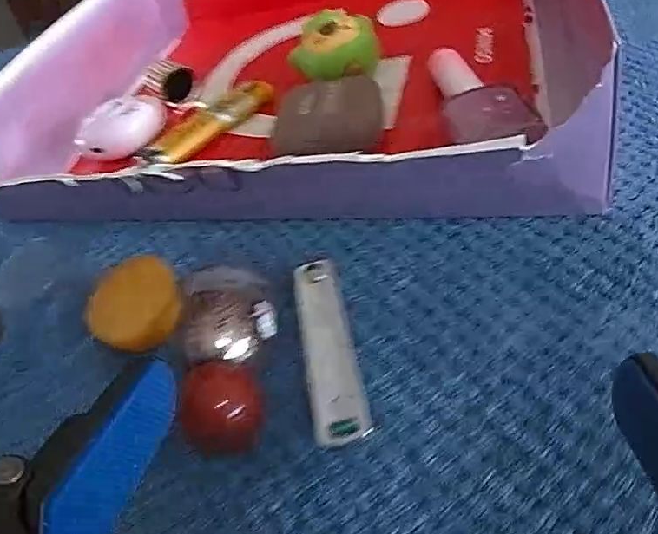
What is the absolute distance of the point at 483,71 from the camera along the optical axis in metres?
0.239

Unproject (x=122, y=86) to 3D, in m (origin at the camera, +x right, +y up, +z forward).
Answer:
(-0.154, 0.127, 0.353)

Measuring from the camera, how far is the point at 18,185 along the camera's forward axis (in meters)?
0.222

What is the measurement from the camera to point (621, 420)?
98 millimetres

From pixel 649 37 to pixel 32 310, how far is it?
13.52 inches

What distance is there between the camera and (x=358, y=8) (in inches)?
12.72

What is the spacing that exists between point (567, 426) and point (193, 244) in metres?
0.157

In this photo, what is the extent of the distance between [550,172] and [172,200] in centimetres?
14.4

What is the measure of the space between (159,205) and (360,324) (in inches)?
4.07

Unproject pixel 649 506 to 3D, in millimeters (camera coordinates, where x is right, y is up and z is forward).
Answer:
(77, -63, 106)

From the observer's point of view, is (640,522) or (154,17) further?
(154,17)

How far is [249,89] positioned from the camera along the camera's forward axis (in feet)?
0.882

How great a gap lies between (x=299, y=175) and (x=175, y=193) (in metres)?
0.058

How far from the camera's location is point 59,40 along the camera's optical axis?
29.6 cm

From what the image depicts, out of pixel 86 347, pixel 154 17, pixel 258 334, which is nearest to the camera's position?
pixel 258 334

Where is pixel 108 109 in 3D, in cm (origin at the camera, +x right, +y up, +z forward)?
(-12.4, 8.3, 26.9)

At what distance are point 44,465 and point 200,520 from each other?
0.251 feet

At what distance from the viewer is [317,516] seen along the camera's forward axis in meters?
0.133

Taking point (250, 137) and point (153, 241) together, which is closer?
point (153, 241)

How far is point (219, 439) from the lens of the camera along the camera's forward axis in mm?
141

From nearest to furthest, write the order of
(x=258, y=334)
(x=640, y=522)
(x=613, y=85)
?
(x=640, y=522) < (x=613, y=85) < (x=258, y=334)

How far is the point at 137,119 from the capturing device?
26.0 centimetres

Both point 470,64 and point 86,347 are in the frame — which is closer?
point 86,347
